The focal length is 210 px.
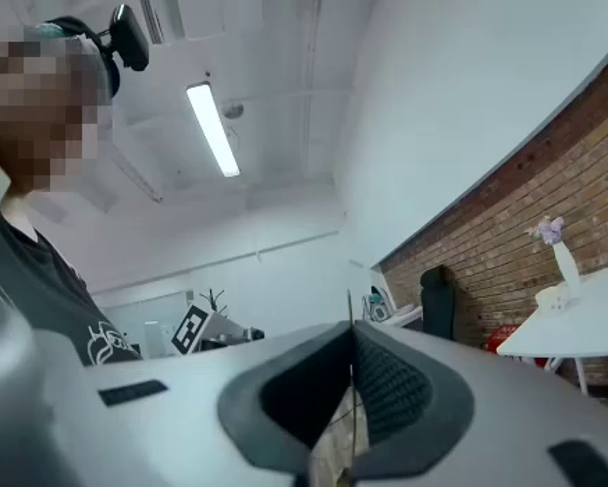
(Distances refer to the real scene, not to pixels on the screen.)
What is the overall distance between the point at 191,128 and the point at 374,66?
2.185 m

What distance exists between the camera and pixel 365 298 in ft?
7.695

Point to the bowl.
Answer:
[341,486]

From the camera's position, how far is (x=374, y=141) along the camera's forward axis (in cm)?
179.7

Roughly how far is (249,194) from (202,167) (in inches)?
33.04

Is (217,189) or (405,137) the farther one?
(217,189)

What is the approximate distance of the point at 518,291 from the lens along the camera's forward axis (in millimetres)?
848

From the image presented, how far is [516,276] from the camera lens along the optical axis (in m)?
0.842

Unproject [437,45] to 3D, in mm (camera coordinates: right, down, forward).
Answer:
(714, -1156, 741)

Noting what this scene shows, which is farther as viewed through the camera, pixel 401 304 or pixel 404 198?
pixel 401 304

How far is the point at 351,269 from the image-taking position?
3033 millimetres

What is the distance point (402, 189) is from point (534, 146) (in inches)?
42.28

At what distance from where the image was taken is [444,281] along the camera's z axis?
4.601ft

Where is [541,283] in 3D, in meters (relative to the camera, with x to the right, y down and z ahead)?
(1.238, 0.261, 0.680)

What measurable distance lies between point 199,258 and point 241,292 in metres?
0.830

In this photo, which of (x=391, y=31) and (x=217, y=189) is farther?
(x=217, y=189)

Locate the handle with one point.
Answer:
(354, 342)

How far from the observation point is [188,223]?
3.279 m

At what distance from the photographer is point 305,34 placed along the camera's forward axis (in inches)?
54.99
